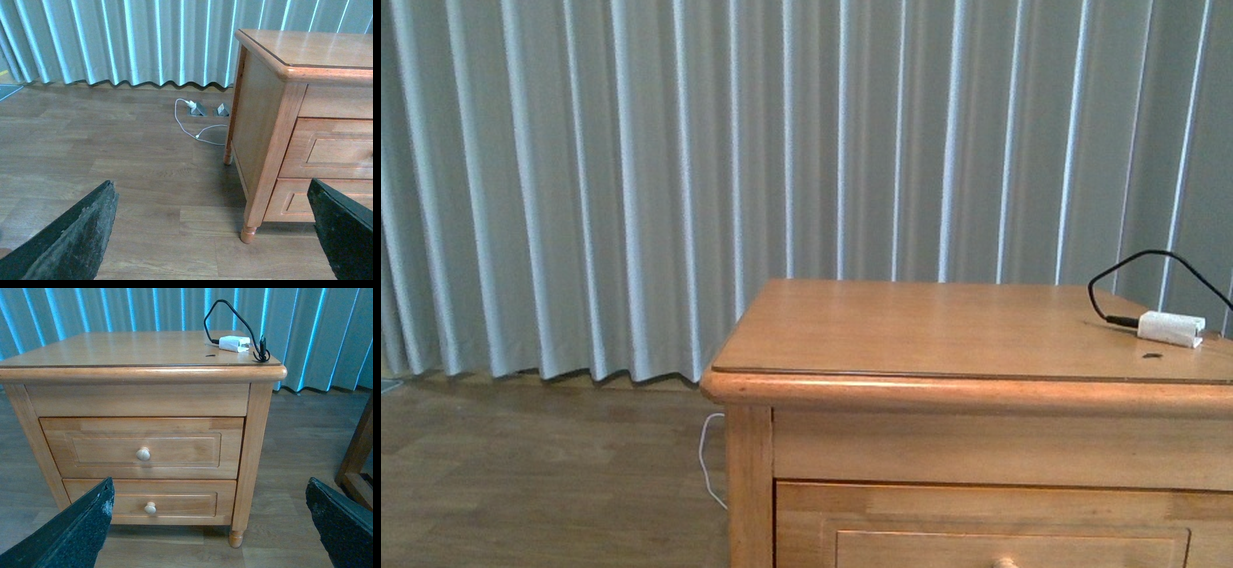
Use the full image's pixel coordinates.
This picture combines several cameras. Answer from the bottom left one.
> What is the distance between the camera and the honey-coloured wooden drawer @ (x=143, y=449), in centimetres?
43.7 cm
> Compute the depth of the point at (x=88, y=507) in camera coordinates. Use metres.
0.078 m
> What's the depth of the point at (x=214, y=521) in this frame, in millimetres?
561 mm
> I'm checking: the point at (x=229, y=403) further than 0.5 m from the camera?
no
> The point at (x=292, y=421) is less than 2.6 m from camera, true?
yes
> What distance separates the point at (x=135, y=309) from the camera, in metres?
1.241 m
